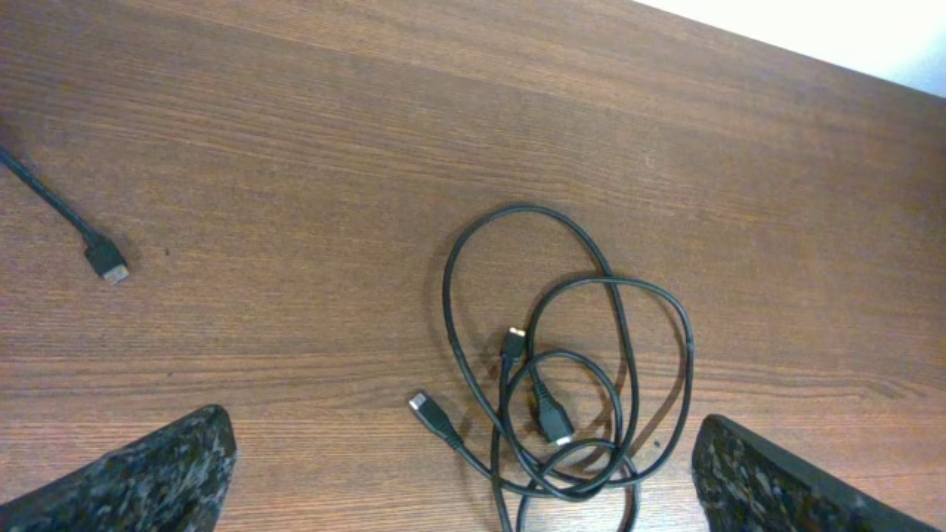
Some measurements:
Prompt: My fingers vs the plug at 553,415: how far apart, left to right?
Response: That's 6 cm right.

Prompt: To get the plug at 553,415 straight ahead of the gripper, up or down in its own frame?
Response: It's down.

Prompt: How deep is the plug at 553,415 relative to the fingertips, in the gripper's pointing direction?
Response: 19 cm in the pointing direction.

